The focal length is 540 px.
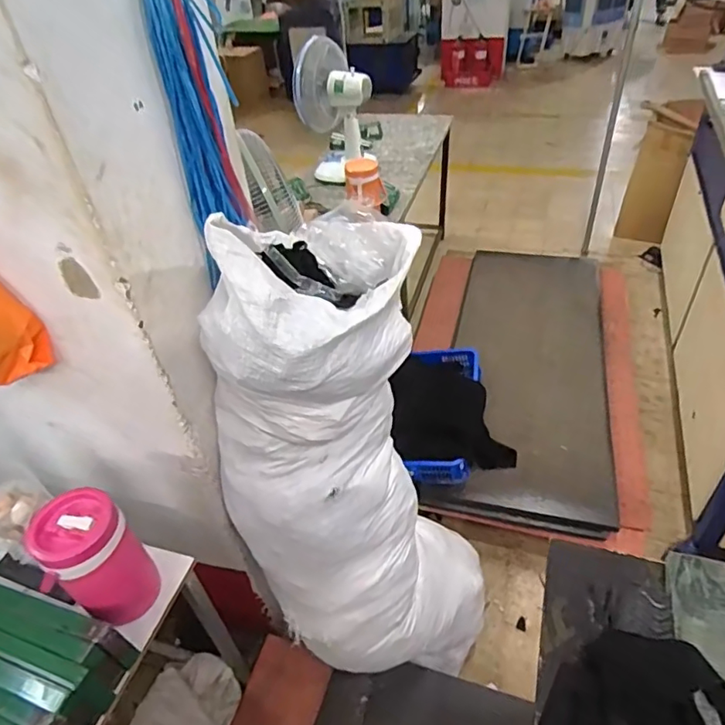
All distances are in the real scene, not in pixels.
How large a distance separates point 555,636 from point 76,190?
83.5cm

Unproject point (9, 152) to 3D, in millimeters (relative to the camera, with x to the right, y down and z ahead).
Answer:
(-479, -285, 736)

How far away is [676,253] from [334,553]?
85.65 inches

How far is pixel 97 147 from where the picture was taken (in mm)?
745

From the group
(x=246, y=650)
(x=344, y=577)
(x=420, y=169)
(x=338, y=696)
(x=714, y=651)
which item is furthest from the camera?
(x=420, y=169)

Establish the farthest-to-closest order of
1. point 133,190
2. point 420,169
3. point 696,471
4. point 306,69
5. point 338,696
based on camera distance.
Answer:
1. point 420,169
2. point 306,69
3. point 696,471
4. point 338,696
5. point 133,190

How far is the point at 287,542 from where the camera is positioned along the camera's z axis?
1145mm

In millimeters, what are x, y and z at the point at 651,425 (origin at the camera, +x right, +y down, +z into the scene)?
(1162, 253, 2184)

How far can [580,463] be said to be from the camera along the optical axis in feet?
6.046

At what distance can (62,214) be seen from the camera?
0.780 meters

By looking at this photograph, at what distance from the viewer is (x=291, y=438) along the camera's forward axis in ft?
3.357

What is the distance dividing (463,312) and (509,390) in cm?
49.5

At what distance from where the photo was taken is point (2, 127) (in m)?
0.718

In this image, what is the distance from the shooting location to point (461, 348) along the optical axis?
89.20 inches

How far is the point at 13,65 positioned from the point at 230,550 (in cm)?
111.3

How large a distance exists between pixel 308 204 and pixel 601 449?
1.422 meters

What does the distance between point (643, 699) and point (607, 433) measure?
5.026ft

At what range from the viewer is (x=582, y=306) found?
2.471m

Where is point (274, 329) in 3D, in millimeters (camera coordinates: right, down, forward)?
(-128, -48, 786)

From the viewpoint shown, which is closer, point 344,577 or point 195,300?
point 195,300

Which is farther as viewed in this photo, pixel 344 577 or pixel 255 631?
pixel 255 631

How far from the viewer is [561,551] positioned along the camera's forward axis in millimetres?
724

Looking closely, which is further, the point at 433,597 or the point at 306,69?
the point at 306,69
